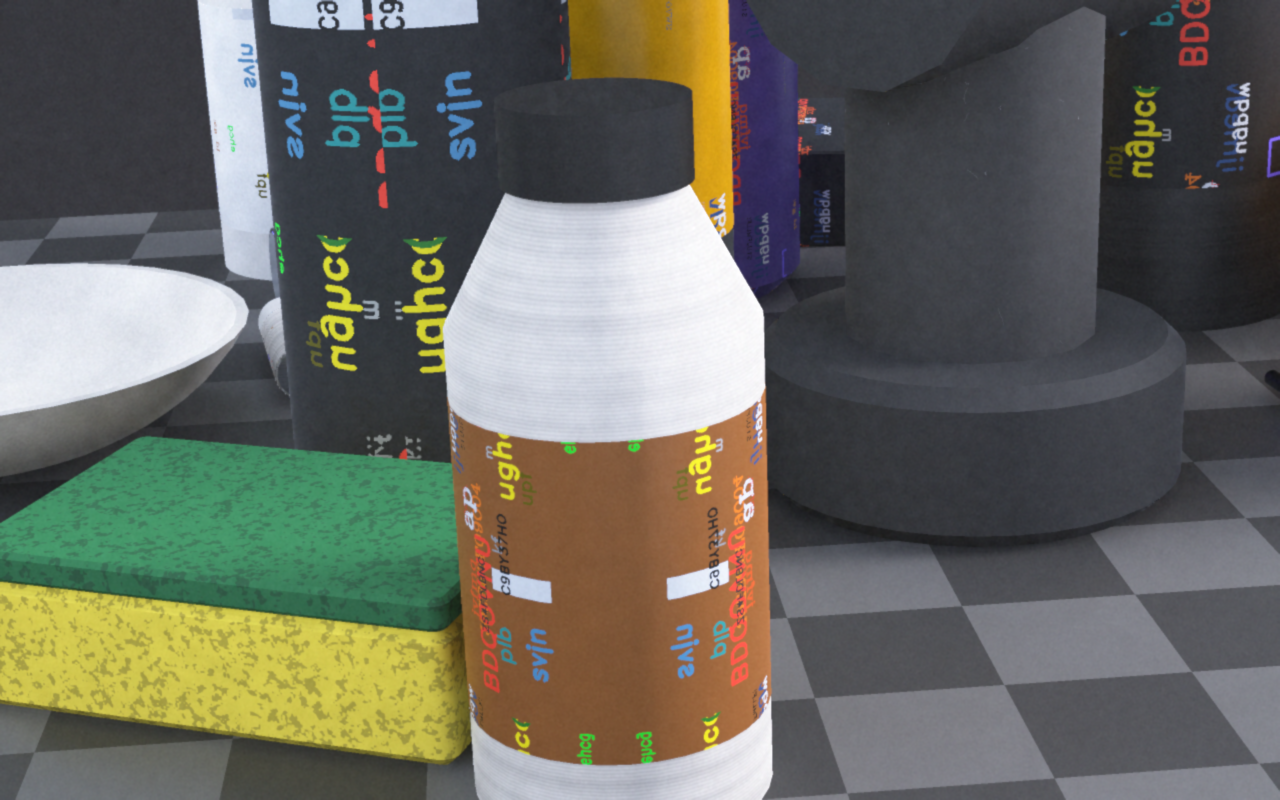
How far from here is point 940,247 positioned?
43.8 cm

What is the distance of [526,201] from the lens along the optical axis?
12.37 inches

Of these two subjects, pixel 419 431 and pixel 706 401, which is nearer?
pixel 706 401

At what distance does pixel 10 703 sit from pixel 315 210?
0.381ft

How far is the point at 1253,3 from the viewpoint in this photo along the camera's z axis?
0.549 metres

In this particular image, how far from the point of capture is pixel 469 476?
0.324 m

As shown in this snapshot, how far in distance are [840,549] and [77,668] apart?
0.157 meters

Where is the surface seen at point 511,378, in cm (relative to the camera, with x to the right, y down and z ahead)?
(-1.9, -0.3, 31.1)

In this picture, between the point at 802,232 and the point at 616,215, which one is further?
the point at 802,232

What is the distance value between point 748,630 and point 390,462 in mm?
106

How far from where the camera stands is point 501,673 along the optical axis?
330 millimetres

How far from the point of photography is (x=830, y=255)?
66.5 centimetres

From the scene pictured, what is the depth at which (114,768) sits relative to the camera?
1.192 feet

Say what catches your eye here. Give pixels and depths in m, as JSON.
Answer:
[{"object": "sponge", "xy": [244, 598], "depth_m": 0.360}]

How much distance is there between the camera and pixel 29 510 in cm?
39.4

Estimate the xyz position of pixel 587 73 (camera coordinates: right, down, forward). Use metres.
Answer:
(-0.013, -0.078, 0.503)

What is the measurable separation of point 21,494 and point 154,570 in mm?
139

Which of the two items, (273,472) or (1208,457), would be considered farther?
(1208,457)
